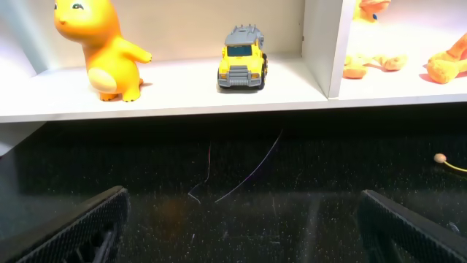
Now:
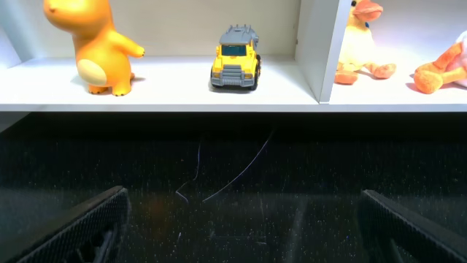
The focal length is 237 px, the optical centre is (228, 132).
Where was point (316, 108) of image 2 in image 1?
[325, 104]
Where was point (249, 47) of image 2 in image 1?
[255, 47]
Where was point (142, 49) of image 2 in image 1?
[149, 54]
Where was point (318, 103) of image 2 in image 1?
[327, 99]
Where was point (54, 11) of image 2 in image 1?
[64, 23]
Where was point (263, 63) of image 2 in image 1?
[269, 62]
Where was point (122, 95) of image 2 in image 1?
[131, 101]
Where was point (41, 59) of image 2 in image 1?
[55, 70]
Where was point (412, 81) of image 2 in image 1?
[425, 71]
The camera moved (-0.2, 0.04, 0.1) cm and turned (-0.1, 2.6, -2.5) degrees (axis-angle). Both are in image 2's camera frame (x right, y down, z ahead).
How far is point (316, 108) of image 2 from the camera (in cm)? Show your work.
In image 1: (325, 104)
Lens distortion: small
Corrected for the turn = (325, 104) rotated by (0.1, -2.6, 2.5) degrees = (314, 108)
Parallax in x = 314 - 316 = -2 px, too small to triangulate
Estimated depth: about 30.9 cm
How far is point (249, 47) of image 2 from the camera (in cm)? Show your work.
In image 1: (255, 47)
Lens distortion: small
Corrected for the turn = (255, 47) rotated by (0.1, -2.6, 2.5) degrees = (248, 48)
Parallax in x = 248 - 249 = -1 px, too small to triangulate
Estimated depth: about 30.6 cm
